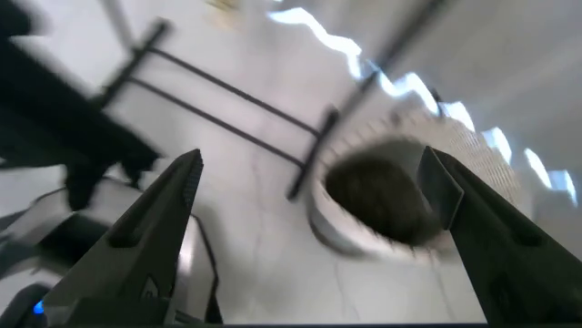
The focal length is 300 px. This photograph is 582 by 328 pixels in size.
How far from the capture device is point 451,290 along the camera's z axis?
1.072 metres

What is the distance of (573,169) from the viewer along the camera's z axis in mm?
1362

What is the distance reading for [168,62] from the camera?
1.073 meters

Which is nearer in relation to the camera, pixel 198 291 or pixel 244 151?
pixel 198 291

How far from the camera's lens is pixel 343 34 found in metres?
1.276

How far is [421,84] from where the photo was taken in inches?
51.05

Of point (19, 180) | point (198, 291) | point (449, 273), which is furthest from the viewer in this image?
point (449, 273)

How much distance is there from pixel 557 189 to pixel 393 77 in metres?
0.911

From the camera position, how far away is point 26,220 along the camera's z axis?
1.989 ft

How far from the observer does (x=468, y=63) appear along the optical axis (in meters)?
1.204

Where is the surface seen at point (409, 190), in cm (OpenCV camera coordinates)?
(42.5, 9.6, 102.8)

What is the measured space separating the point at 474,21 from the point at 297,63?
2.175 feet

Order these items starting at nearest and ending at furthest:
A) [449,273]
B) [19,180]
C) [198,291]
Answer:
1. [198,291]
2. [19,180]
3. [449,273]

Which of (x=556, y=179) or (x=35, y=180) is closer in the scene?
(x=35, y=180)

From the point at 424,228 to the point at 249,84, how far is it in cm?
78.9

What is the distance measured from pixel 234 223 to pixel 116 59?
2.333 ft

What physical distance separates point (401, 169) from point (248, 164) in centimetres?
53.0

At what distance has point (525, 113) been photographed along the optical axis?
4.157 feet

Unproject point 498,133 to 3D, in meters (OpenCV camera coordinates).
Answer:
(0.959, -0.136, 1.324)

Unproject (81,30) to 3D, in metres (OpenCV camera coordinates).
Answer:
(-0.737, -0.473, 1.036)

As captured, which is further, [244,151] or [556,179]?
[556,179]

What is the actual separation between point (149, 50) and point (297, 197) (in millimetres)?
756

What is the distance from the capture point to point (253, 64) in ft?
3.769
